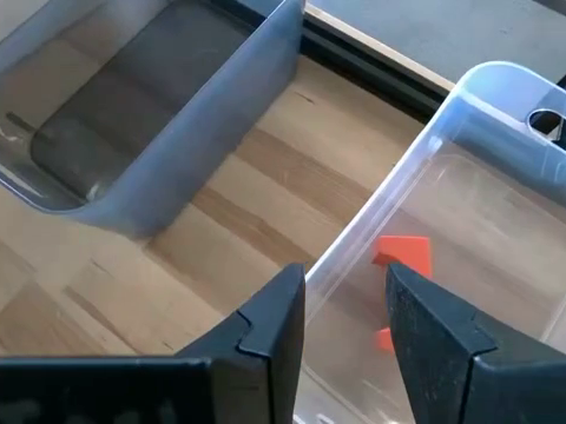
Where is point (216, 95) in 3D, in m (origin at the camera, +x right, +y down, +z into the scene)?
(-0.034, -0.059, 0.199)

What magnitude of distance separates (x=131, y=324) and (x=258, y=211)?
102 millimetres

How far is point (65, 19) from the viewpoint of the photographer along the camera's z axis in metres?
0.261

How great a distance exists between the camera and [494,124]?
22.4 cm

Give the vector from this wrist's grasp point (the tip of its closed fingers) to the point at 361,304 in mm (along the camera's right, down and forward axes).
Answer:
(29, 37, 124)

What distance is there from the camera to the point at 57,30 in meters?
0.261

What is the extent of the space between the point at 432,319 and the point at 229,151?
21.3 cm

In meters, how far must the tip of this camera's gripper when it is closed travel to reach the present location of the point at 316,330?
0.131

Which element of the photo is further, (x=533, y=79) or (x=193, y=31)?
(x=193, y=31)

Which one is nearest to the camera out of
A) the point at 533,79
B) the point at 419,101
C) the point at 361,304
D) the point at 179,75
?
the point at 533,79

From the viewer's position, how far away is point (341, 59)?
10.68 inches

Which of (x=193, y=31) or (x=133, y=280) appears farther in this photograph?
(x=193, y=31)

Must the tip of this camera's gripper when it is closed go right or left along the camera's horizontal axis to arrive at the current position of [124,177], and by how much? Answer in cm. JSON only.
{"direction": "left", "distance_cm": 8.9}

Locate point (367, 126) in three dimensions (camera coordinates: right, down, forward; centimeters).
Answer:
(6.0, -6.1, 27.0)

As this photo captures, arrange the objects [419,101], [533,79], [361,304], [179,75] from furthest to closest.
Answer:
[179,75] > [419,101] > [361,304] > [533,79]

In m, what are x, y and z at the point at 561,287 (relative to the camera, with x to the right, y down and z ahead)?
(0.177, 0.048, 0.228)

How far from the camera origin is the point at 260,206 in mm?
255

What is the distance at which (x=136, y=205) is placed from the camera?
0.200 metres

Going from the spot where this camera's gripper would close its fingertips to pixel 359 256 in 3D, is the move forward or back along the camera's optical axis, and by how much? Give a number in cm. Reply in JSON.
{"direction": "forward", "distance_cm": 13.2}

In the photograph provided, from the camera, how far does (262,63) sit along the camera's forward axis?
22.3 centimetres

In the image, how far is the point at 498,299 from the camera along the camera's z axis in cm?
22.9

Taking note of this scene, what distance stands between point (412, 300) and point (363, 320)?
0.155 m

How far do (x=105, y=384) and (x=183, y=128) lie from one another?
0.551ft

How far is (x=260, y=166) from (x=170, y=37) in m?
0.131

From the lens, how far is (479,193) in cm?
25.0

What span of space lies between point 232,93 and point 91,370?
195 mm

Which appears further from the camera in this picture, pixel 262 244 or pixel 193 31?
pixel 193 31
